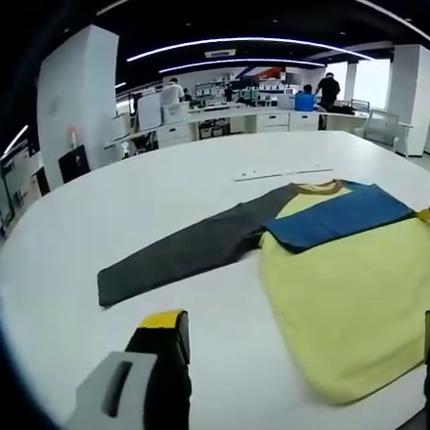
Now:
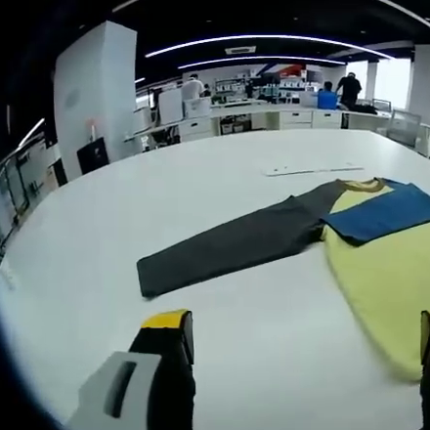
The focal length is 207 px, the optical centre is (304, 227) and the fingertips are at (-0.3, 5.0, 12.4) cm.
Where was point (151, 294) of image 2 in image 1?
[107, 303]
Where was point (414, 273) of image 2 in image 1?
[366, 279]
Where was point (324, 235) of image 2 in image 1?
[262, 242]
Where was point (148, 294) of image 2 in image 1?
[104, 303]
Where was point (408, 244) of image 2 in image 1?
[358, 250]
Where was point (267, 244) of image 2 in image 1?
[207, 253]
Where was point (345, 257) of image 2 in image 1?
[279, 265]
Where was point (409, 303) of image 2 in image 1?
[351, 315]
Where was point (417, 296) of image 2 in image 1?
[363, 307]
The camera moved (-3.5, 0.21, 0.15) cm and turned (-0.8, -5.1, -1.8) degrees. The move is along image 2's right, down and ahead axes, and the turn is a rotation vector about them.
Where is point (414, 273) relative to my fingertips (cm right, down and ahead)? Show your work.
Same point in image 1: (366, 279)
Lens distortion: too large to triangulate
Estimated depth ~ 27.3 cm
Right of the camera ~ 16.5 cm
Down from the camera ~ 6.8 cm
Offset = (right, down, depth) - fingertips = (16.5, 6.8, 27.3) - (-0.3, 5.0, 12.4) = (16.8, 1.8, 14.9) cm
Would the fingertips close on that exact spot? no
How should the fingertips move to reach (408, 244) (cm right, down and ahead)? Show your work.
Same point in image 1: (358, 250)
Lens distortion: too large to triangulate
Estimated depth ~ 32.2 cm
Right of the camera ~ 17.7 cm
Down from the camera ~ 2.9 cm
Offset = (right, down, depth) - fingertips = (17.7, 2.9, 32.2) - (-0.3, 5.0, 12.4) = (18.0, -2.1, 19.8) cm
Would the fingertips close on that exact spot? no
